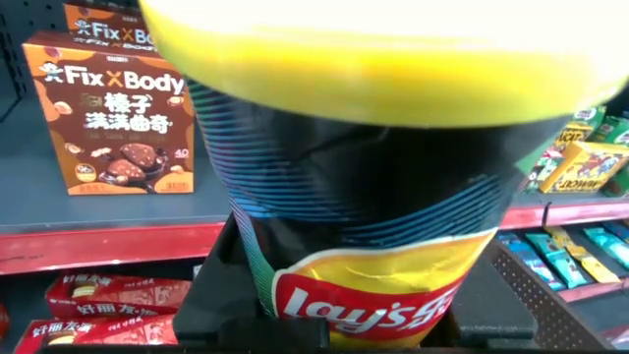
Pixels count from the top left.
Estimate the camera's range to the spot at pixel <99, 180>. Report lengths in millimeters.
363mm

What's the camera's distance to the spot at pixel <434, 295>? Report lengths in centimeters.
6.4cm

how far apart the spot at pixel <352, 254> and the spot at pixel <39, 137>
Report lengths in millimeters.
533mm

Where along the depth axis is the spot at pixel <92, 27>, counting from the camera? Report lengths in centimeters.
38.5cm

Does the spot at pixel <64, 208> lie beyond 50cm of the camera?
no

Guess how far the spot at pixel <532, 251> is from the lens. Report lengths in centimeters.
100.7cm

